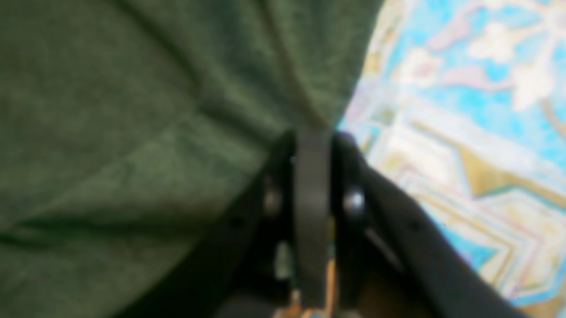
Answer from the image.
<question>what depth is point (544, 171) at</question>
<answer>Roughly 12.8 centimeters</answer>
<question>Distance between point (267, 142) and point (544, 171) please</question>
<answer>Roughly 9.0 centimeters</answer>
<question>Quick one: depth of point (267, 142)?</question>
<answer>Roughly 13.7 centimeters</answer>
